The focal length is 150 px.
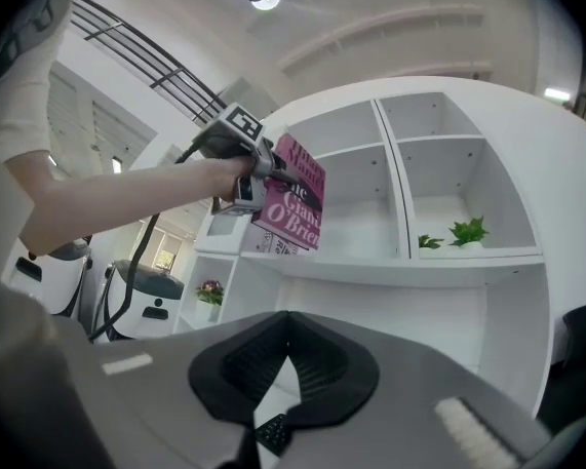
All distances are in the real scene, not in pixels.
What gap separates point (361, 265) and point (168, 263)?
22.892ft

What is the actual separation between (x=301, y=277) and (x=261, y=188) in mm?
455

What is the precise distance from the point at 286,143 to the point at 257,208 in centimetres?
20.5

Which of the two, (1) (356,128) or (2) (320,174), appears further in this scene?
(1) (356,128)

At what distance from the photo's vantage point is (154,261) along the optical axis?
14.696 feet

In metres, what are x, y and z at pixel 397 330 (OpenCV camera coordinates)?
(0.308, 0.282, 0.359)

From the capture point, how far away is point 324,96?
1.343 m

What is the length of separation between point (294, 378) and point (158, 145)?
2.209m

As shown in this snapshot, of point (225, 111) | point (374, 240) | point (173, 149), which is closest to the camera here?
point (225, 111)

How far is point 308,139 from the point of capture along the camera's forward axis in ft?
2.244

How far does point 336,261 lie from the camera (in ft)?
0.936

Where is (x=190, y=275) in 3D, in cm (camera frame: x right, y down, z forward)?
(-39.7, 15.9, 52.2)

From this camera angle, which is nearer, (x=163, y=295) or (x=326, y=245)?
(x=326, y=245)

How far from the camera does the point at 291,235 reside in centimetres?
29.3

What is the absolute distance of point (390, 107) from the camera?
1.437 ft

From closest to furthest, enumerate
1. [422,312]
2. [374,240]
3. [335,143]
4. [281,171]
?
[281,171] → [422,312] → [374,240] → [335,143]

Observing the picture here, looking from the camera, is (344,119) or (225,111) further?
(344,119)

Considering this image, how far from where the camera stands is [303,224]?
1.047 ft

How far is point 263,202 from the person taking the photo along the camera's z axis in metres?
0.226

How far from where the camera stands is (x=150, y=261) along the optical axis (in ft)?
14.355

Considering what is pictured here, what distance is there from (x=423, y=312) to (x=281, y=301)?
49.9 centimetres

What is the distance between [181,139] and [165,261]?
5.425 m

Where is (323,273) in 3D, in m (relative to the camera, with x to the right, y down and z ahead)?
(0.083, 0.105, 0.405)
